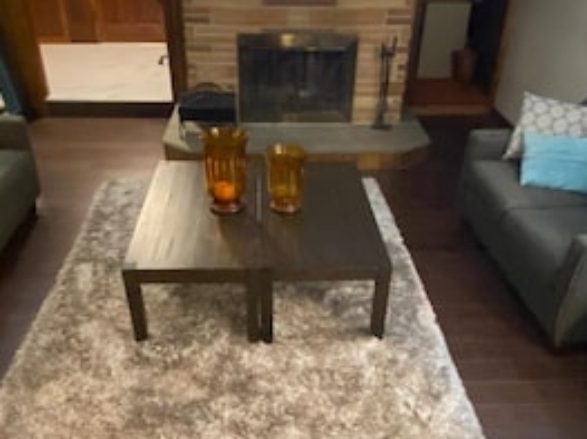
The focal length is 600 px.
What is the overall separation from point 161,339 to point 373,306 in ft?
3.05

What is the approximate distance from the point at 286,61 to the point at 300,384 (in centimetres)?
287

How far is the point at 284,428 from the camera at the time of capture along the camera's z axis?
7.06 ft

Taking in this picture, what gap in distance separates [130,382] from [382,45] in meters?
3.17

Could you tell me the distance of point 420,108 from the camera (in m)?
5.36

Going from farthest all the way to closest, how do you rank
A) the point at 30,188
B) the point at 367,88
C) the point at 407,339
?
the point at 367,88
the point at 30,188
the point at 407,339

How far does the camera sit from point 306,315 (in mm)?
2762

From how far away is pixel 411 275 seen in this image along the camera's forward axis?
10.1 feet

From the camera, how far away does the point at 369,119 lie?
186 inches

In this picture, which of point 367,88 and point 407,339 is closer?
point 407,339

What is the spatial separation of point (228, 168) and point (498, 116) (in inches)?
132

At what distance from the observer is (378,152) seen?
434cm

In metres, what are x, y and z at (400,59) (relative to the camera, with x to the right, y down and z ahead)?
(0.78, -1.15, 4.59)

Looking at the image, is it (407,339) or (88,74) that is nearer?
(407,339)

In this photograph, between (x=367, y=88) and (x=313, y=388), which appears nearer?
(x=313, y=388)

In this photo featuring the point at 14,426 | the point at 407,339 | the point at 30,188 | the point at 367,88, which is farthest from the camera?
the point at 367,88

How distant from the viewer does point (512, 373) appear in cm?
249

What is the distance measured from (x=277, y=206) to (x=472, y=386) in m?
1.13

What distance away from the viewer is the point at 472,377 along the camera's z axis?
2453 millimetres

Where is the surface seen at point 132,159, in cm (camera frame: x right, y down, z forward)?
(-116, -41, 439)

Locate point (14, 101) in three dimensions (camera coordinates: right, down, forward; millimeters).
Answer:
(-2205, -908, 4858)

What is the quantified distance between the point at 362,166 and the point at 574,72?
1524mm

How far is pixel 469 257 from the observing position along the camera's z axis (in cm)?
329
